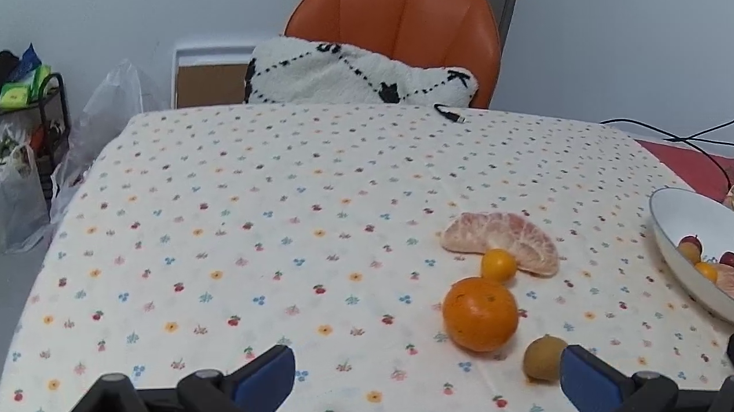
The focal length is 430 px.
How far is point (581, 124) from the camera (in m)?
0.628
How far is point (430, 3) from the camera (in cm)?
86.3
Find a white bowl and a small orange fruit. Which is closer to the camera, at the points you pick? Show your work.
White bowl: at (718, 220), depth ≈ 40.8 cm
Small orange fruit: at (499, 265), depth ≈ 28.1 cm
Compare the depths: 28.1 < 40.8
Answer: small orange fruit
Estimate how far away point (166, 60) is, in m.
1.308
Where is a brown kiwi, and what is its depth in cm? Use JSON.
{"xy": [544, 357], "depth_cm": 22.3}
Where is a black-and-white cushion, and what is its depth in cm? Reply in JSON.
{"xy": [359, 78], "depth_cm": 80.3}
